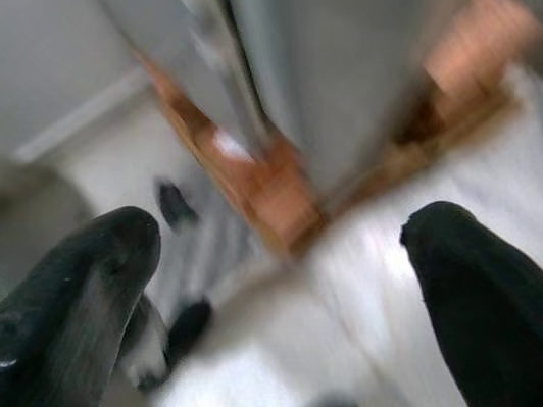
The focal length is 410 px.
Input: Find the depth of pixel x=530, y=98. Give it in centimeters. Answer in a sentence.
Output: Along the camera's viewing axis, pixel x=530, y=98 is 84.0 centimeters out.
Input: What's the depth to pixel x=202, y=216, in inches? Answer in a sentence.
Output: The range from the camera to pixel x=202, y=216 is 33.3 inches.
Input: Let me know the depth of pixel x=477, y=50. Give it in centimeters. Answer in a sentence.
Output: From the lens, pixel x=477, y=50 is about 70.7 centimeters away.
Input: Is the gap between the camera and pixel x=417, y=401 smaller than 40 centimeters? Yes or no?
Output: no
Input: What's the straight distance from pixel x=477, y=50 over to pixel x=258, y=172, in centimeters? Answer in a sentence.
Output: The vector from pixel x=477, y=50 to pixel x=258, y=172 has a length of 41.8 centimeters.
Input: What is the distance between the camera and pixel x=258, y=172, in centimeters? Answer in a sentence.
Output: The depth of pixel x=258, y=172 is 73.4 centimeters.
